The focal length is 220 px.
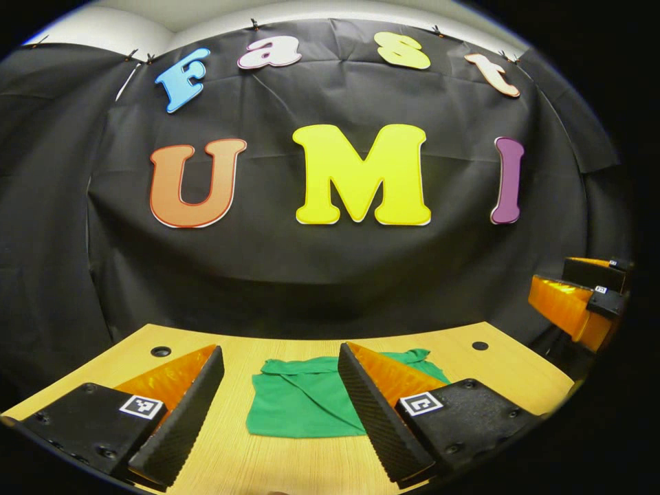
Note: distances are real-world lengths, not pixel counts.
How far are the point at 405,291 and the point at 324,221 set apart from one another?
326 mm

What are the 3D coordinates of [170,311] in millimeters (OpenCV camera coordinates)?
(-475, 226, 516)

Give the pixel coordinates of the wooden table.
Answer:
(272, 467)

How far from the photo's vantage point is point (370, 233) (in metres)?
0.57

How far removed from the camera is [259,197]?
0.53m

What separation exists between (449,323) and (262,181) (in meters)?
0.77

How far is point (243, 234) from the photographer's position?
0.53 meters

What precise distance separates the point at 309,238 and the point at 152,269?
0.48 metres

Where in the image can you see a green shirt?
[307, 402]

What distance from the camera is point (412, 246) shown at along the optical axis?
582 millimetres

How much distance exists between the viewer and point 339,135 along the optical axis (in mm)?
531

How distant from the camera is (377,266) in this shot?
0.58 metres

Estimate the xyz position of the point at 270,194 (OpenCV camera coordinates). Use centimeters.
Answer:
(-15.0, -15.6, 53.9)

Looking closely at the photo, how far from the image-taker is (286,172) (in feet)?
1.78

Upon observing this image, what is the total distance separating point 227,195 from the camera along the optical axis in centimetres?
51.9

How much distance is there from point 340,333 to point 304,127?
0.66m
